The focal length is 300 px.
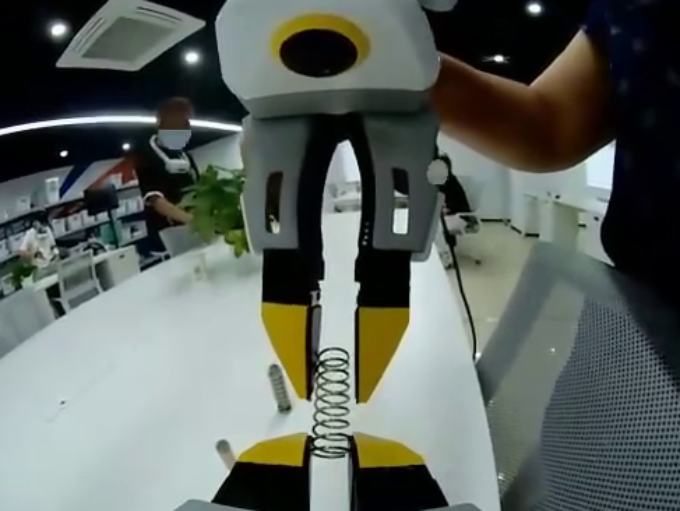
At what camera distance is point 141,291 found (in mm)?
810

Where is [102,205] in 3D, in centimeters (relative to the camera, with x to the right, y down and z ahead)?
(-299.7, -76.3, 284.8)

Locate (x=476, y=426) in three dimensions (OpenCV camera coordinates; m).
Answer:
(0.133, 0.158, 0.225)

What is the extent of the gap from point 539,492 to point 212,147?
6.138 meters

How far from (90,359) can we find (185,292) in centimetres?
35.1

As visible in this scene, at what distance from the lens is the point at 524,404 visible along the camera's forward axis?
222 millimetres

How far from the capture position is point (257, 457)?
75 millimetres

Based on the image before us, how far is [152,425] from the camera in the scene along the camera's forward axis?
252 mm

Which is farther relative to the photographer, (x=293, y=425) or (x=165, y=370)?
(x=165, y=370)

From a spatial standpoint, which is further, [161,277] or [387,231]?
[161,277]

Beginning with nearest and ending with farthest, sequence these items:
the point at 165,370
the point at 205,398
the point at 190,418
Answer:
the point at 190,418 → the point at 205,398 → the point at 165,370

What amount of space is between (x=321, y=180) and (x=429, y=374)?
276 mm

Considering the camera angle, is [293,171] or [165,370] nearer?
[293,171]

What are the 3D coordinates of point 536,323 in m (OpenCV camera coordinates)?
(0.204, 0.062, 0.250)

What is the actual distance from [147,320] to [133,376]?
252 millimetres

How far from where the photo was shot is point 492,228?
4.851m

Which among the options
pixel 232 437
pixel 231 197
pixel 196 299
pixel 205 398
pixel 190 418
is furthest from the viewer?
pixel 231 197

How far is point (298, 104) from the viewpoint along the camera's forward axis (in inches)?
4.21

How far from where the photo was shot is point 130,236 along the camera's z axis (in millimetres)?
3722

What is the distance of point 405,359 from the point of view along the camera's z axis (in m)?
0.351

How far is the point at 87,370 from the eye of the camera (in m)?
0.366
